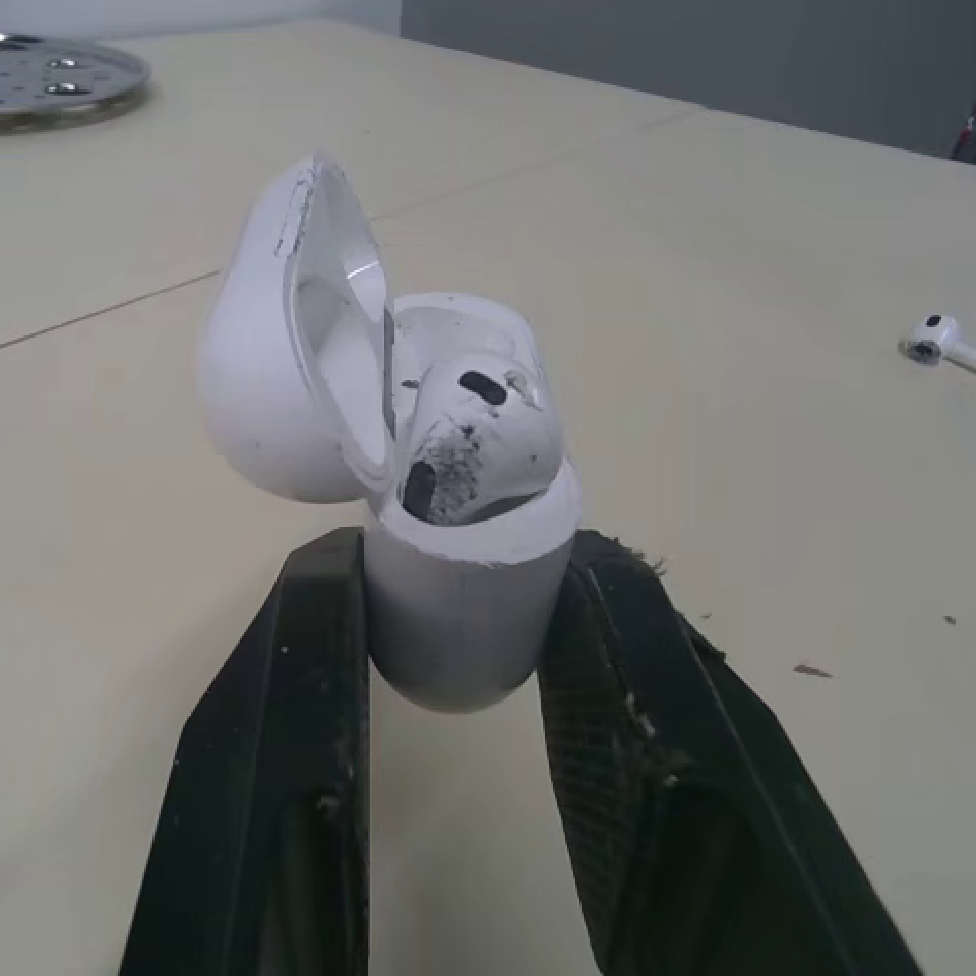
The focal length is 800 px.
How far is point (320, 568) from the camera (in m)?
0.077
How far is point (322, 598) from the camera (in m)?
0.072
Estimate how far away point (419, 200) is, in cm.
35.8
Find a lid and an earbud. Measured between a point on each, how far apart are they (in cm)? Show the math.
Lid: pixel (293, 356), depth ~ 6.3 cm
Earbud: pixel (482, 452), depth ~ 7.0 cm
Difference across the image ~ 1.7 cm
Depth difference = 7.0 - 6.3 = 0.7 cm
Distance = sqrt(difference across the image**2 + depth difference**2) = sqrt(1.7**2 + 0.7**2) = 1.8 cm
